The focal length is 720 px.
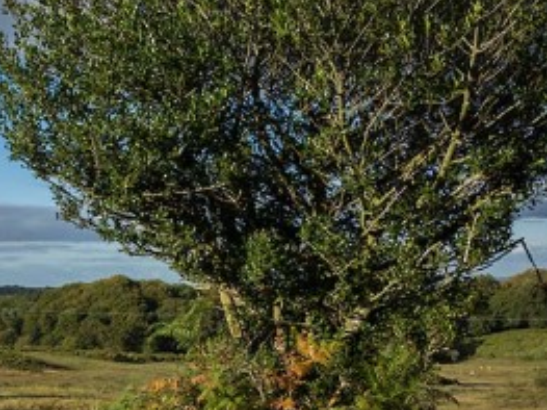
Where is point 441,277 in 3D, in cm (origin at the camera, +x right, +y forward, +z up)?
(348, 1584, -153)

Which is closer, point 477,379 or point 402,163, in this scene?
point 402,163

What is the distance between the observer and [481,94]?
54.0ft

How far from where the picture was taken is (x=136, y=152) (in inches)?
570

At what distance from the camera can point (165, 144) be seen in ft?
48.0

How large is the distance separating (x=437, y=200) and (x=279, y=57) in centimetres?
447

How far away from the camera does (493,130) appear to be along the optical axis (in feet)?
54.2

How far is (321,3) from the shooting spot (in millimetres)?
15193

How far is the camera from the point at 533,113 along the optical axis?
53.8ft

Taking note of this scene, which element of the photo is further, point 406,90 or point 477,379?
point 477,379

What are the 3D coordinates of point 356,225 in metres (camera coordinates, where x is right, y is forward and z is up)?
(1.79, 16.39, -0.46)

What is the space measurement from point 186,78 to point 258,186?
10.2ft

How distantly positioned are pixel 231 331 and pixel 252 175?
11.4ft

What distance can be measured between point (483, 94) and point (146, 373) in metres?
66.3

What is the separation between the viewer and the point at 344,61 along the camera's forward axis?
15.6 m

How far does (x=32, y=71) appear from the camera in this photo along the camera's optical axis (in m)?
16.4

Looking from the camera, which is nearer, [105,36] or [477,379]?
[105,36]

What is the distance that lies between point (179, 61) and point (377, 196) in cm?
507

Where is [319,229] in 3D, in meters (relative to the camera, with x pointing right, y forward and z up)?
(0.89, 14.83, -0.50)

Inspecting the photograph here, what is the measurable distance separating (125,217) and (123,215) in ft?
0.30

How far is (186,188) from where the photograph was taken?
15604 mm
